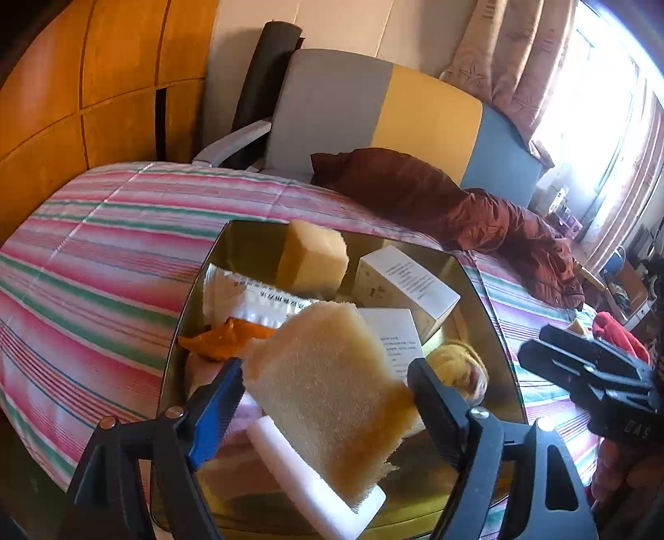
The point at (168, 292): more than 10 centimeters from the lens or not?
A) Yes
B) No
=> A
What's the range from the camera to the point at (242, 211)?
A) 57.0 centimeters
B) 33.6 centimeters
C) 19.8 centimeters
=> B
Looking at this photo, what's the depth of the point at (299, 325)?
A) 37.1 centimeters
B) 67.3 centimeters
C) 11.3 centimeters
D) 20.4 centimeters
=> C
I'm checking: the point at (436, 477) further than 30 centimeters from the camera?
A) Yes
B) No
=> B
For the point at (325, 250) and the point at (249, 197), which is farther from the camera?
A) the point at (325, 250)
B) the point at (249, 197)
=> B
